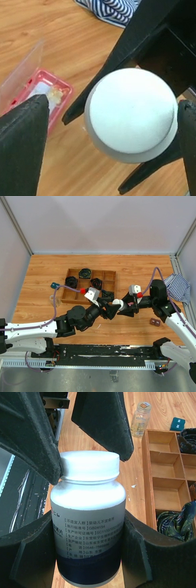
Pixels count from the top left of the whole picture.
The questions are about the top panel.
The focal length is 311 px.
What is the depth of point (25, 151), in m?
0.111
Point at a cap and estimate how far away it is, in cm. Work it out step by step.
Pixel: (132, 103)
Opposite edges: (130, 68), (130, 162)
Span in pixels = 162 - 68 = 94 px
True span: about 4.5 cm
Distance = focal length * true span / span in pixels = 311 * 4.5 / 94 = 14.9 cm
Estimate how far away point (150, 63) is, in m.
0.231
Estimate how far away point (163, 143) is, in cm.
14.9
